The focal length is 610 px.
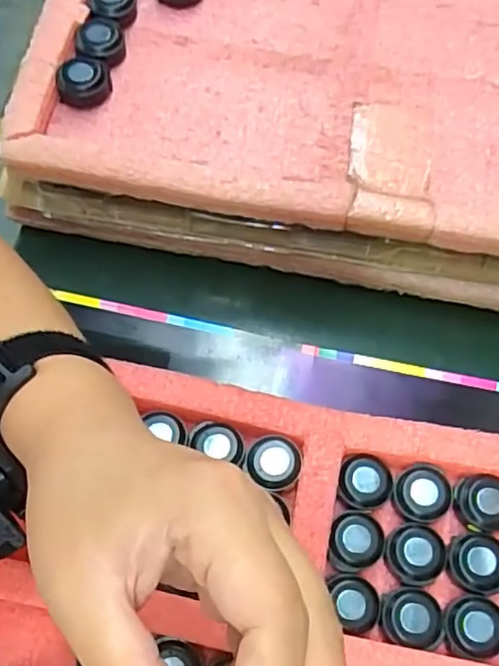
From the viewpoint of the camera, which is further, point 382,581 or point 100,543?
point 382,581

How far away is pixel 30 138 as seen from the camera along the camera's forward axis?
1.147ft

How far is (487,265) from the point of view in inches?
14.41

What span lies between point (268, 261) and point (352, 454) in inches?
5.37

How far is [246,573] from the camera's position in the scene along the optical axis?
14.3 centimetres

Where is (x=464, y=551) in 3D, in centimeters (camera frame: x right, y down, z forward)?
(10.7, 11.0, 29.1)

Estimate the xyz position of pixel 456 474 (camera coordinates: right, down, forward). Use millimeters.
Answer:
(108, 77, 316)

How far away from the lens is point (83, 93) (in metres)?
0.373

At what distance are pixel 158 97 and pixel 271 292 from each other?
13.2cm

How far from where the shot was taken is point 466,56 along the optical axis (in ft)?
1.361

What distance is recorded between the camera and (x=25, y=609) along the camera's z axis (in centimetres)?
27.3

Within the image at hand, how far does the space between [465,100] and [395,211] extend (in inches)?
4.12

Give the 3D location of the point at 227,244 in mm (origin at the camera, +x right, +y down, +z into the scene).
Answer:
(-14, -48, 377)

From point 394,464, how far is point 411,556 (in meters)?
0.049

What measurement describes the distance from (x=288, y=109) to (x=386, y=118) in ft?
0.186

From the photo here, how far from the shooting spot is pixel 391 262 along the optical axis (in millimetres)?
368

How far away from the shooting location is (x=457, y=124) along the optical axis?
1.268ft

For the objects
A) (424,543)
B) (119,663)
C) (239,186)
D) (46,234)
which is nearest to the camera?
(119,663)

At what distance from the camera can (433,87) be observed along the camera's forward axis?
0.404 meters

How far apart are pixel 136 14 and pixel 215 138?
0.351 ft

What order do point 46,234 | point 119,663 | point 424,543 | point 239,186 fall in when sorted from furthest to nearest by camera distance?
point 46,234 > point 239,186 > point 424,543 > point 119,663

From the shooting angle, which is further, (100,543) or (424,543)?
(424,543)
